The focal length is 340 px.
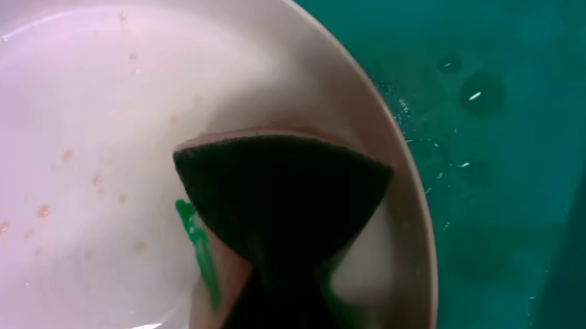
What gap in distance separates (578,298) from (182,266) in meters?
0.121

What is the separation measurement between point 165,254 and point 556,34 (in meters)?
0.136

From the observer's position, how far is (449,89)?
0.338 ft

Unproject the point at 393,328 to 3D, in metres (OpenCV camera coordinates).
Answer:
(0.030, 0.050, 0.103)

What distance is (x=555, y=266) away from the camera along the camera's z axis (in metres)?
0.104

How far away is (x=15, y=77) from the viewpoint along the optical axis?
0.105 m

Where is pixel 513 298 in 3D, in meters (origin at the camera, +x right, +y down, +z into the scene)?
(0.068, 0.041, 0.106)

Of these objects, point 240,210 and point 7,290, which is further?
point 7,290

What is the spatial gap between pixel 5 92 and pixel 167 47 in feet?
0.186

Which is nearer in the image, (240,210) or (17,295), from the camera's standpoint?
(240,210)

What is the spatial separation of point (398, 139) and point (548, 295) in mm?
66

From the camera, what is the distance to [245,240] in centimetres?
8.7

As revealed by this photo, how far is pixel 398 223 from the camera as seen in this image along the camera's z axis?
0.331 feet

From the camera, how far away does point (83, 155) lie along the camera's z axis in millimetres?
105

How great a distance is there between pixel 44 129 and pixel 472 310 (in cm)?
14.8

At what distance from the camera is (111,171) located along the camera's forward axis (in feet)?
0.346

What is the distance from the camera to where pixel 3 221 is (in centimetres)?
10.8

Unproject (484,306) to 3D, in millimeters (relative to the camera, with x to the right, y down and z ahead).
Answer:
(59, 44, 106)

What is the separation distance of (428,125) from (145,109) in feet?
0.287

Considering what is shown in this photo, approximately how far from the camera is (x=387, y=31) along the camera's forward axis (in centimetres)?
10.3
